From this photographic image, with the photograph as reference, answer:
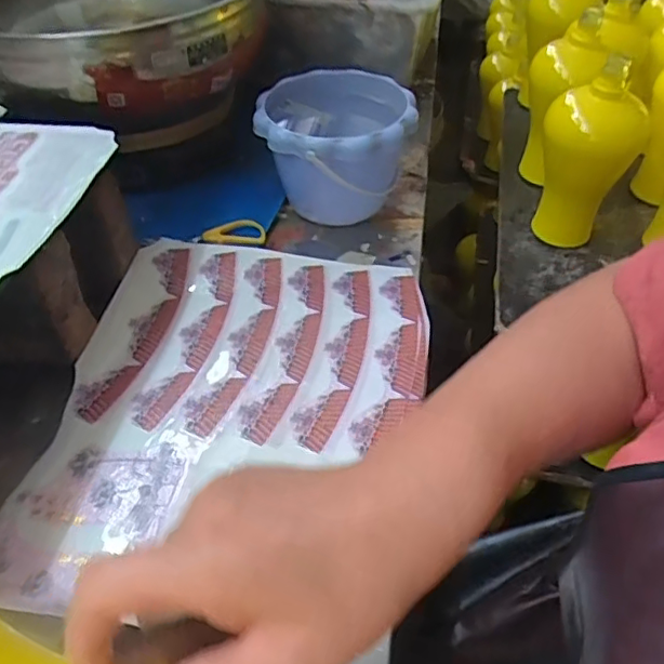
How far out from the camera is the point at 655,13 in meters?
0.94

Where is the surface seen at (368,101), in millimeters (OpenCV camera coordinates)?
(39, -251, 667)

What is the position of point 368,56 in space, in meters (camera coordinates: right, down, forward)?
(0.047, -0.360, 0.805)

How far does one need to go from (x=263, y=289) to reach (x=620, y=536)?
40.6 centimetres

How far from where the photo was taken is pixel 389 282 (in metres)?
0.59

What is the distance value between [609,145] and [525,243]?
0.481ft

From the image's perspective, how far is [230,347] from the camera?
1.755 ft

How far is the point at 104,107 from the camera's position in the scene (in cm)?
55.7

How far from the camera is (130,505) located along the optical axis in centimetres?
43.0

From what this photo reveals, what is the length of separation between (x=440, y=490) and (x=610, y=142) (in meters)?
0.54

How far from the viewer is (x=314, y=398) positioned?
1.621ft

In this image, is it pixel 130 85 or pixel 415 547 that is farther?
pixel 130 85

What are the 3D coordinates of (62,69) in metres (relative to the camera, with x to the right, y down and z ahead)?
(-0.234, -0.228, 0.534)

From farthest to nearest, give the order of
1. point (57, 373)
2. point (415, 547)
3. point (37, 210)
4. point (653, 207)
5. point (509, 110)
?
point (509, 110), point (653, 207), point (57, 373), point (37, 210), point (415, 547)

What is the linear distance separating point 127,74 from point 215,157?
163mm

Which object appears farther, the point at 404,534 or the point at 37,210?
the point at 37,210

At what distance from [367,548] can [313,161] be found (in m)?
0.41

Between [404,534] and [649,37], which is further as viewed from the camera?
[649,37]

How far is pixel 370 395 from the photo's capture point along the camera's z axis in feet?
1.62

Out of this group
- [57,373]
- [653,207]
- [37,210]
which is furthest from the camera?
[653,207]

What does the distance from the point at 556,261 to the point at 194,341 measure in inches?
17.38

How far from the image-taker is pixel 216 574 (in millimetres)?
207

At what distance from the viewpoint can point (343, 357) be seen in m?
0.52
